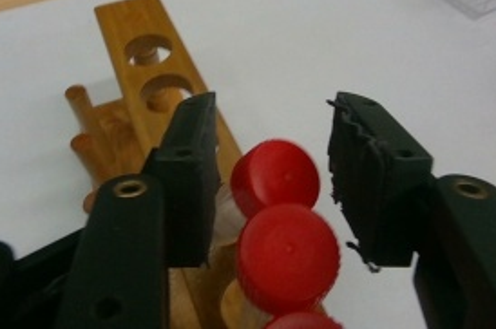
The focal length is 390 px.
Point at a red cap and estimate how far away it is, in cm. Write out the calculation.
Location: (288, 252)
Opposite edges: (238, 259), (339, 259)
Apparent span = 339 − 238 = 101 px
Actual span ≈ 1.9 cm
Depth = focal length × actual span ÷ apparent span = 390 × 1.9 ÷ 101 = 7.3 cm
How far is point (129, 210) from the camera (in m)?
0.06
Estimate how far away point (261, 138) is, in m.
0.26
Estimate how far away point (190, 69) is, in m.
0.18
